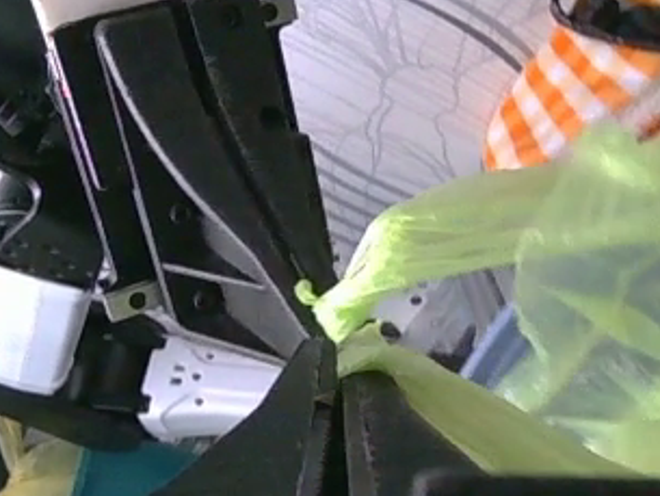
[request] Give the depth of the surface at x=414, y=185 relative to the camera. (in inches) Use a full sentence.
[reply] The range from the camera to the surface at x=414, y=185 is 34.6 inches.
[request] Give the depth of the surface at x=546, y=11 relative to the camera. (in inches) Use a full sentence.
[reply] The range from the camera to the surface at x=546, y=11 is 31.1 inches.
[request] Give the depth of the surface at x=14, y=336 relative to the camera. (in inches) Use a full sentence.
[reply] The range from the camera to the surface at x=14, y=336 is 20.1 inches.
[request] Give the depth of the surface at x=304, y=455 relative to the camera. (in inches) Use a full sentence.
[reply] The range from the camera to the surface at x=304, y=455 is 3.6 inches.
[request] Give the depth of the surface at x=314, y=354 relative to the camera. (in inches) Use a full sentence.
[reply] The range from the camera to the surface at x=314, y=354 is 5.2 inches.
